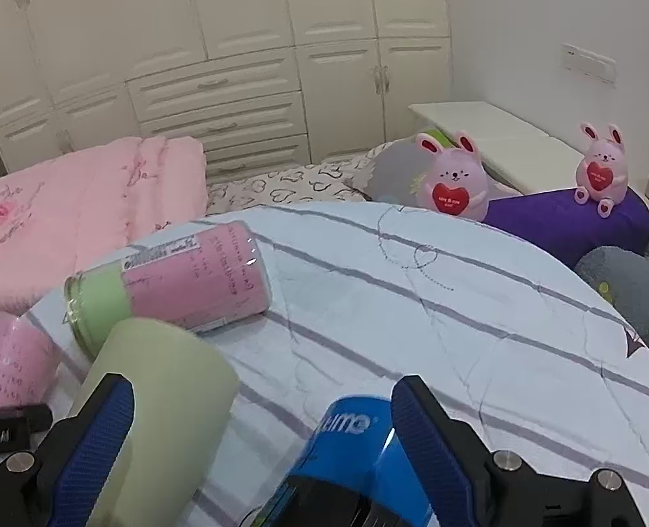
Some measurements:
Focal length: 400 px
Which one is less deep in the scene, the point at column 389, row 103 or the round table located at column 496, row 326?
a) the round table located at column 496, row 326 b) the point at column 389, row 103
a) the round table located at column 496, row 326
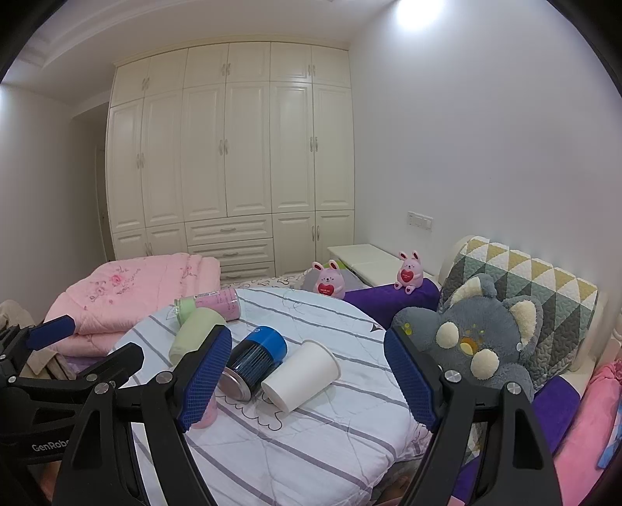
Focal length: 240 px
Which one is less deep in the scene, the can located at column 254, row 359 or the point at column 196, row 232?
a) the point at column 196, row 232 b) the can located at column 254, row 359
b) the can located at column 254, row 359
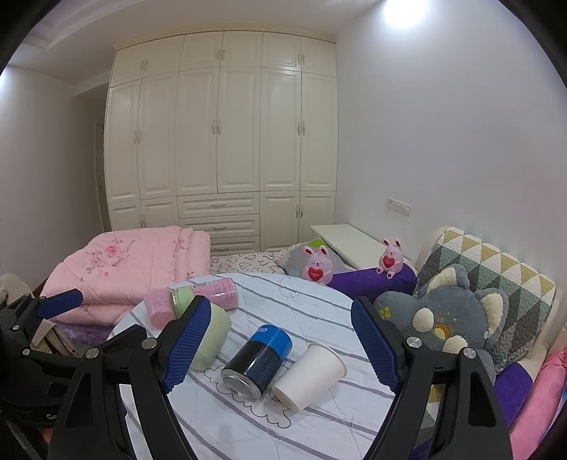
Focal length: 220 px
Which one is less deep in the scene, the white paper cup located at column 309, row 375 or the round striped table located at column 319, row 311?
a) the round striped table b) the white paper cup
b) the white paper cup
